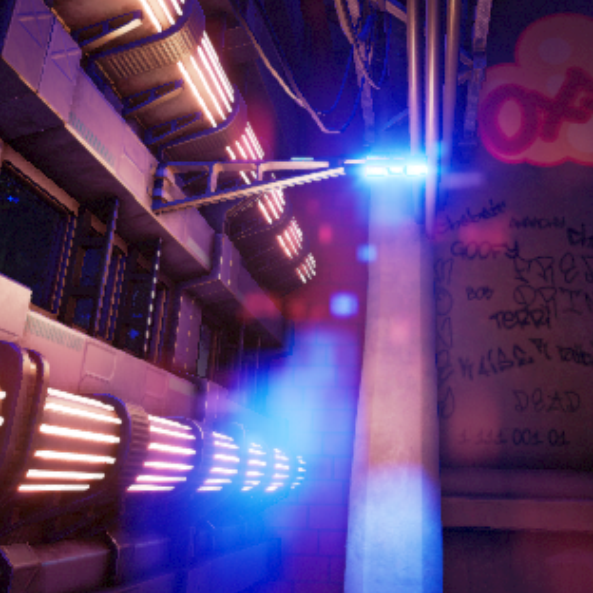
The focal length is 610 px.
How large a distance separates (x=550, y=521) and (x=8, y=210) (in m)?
9.04

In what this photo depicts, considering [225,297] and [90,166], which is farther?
[225,297]

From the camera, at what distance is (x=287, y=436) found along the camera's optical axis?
1376 centimetres

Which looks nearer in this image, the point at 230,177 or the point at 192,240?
the point at 192,240

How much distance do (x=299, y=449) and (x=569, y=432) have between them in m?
5.77

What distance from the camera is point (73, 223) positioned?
6.75m

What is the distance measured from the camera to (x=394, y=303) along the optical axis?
10209 millimetres

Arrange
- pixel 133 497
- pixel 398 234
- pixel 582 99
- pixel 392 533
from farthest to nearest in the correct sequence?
pixel 582 99
pixel 398 234
pixel 392 533
pixel 133 497

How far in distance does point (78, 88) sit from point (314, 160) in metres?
2.57

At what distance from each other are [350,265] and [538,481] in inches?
259

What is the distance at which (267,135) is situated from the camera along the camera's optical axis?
45.9ft

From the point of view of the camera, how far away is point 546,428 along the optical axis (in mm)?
10837

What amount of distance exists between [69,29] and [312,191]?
950 centimetres

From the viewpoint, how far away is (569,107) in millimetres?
12610

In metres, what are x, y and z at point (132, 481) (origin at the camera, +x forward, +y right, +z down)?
(5.68, -1.43, 1.64)

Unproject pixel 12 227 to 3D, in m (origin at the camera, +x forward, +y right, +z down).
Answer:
(6.06, -2.66, -0.67)

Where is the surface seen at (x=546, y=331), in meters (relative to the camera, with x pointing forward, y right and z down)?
(11.33, 4.85, 0.67)

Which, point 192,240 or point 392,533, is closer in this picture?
point 392,533

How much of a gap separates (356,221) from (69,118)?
10.0m

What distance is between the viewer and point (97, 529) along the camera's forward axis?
22.1ft

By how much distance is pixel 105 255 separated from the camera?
21.8 ft

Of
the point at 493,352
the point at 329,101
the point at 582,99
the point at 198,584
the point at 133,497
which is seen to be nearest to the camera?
the point at 133,497

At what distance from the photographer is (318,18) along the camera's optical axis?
17.1 m
